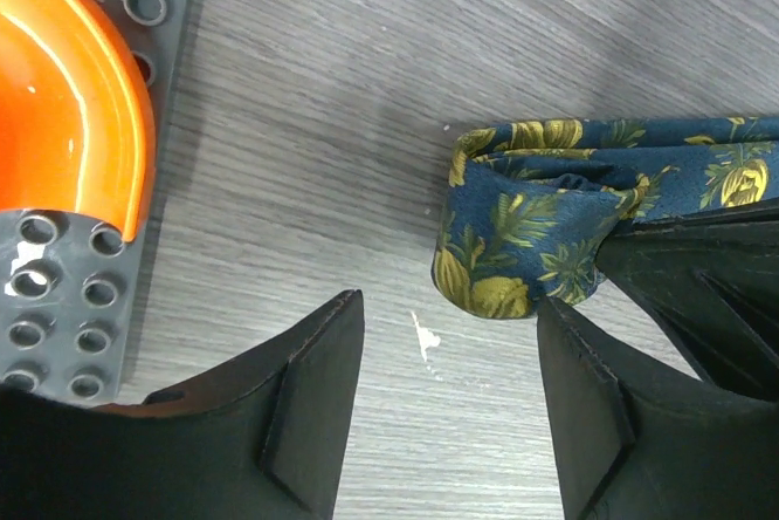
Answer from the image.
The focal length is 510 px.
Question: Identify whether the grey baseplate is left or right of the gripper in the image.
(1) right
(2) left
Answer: 2

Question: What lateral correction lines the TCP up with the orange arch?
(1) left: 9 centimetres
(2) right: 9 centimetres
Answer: 1

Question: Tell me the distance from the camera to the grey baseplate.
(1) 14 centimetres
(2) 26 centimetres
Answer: 1

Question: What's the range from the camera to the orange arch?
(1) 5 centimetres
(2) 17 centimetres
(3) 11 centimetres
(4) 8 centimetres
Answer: 3

